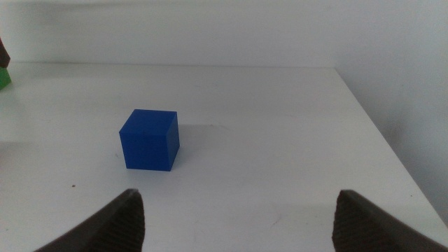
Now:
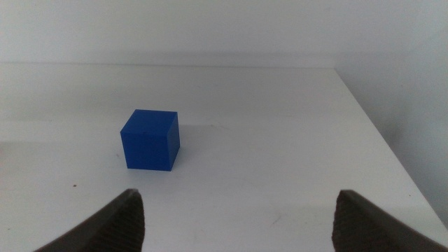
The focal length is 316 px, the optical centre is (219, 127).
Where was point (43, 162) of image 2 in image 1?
[42, 163]
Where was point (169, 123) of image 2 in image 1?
[169, 123]
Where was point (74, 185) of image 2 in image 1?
[73, 186]
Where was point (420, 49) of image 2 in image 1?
[420, 48]
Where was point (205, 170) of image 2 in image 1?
[205, 170]
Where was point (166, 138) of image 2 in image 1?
[166, 138]
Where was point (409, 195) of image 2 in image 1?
[411, 195]
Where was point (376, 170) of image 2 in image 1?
[377, 170]
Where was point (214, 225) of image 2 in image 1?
[214, 225]
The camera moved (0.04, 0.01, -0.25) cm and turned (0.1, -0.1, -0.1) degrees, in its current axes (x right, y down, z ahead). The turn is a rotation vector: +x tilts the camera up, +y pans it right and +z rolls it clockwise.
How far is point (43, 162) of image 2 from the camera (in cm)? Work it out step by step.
In image 1: (42, 163)
Lens distortion: small
Corrected for the turn = (42, 163) rotated by (-0.1, 0.1, 0.1) degrees = (43, 163)
Disparity in y = 163 - 162 = 1 px, too small to triangulate
Depth by eye ≈ 37.3 cm
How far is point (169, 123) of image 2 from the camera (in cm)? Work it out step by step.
In image 1: (169, 123)
Lens distortion: small
Corrected for the turn = (169, 123) rotated by (-0.1, 0.1, 0.1) degrees = (170, 123)
Disparity in x = 170 - 169 = 1 px, too small to triangulate
Depth by eye ≈ 35.1 cm
